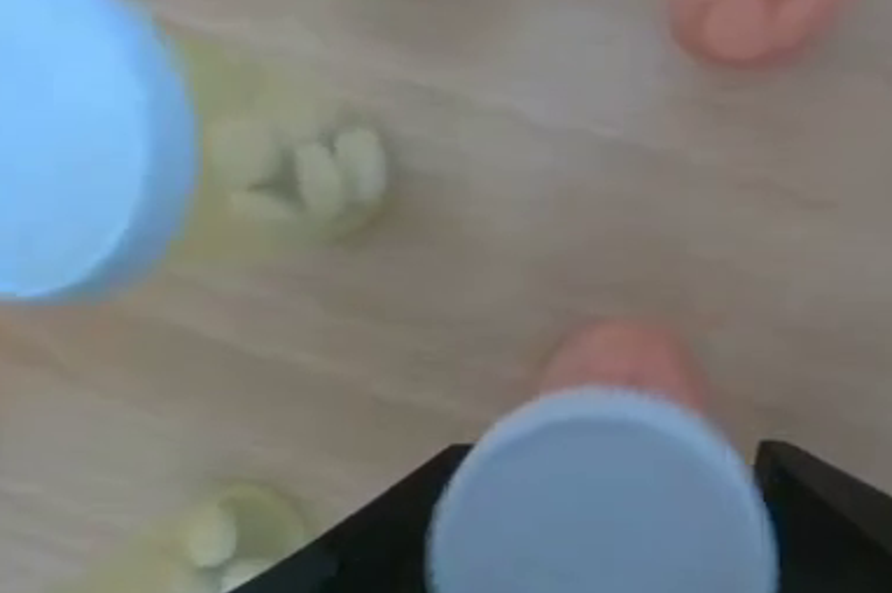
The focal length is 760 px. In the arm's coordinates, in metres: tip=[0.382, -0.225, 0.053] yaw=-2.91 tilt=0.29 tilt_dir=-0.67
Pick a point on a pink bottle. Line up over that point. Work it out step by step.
Pink bottle: at (603, 552)
Going straight down, the gripper lands at: (620, 476)
Offset right in the picture ~ 0.002 m
Offset up in the picture ~ 0.006 m (measured parallel to the ground, though from here the point appears below the landing spot)
Picture right, in the arm's axes = (cos(yaw), sin(yaw)) = (cos(-2.91), sin(-2.91)) = (-0.973, -0.230)
Picture up, in the arm's axes = (-sin(yaw), cos(yaw)) = (0.230, -0.973)
Move = offset right * picture right + offset up * picture up = 0.002 * (-0.973, -0.230) + 0.006 * (0.230, -0.973) = (-0.001, -0.006) m
Target = tip + move = (0.382, -0.225) + (-0.001, -0.006) = (0.381, -0.231) m
Distance to move = sqrt((-0.001)**2 + (-0.006)**2) = 0.006 m
Lined up already (within 0.02 m)? 0.006 < 0.02, so yes
